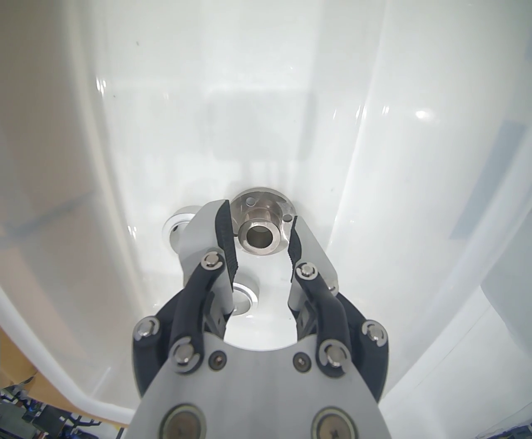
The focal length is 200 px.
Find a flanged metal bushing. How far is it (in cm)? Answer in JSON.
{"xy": [257, 234], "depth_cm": 13.3}
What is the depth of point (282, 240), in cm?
13.4
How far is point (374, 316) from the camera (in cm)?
20.0
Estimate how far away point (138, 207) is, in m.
0.159
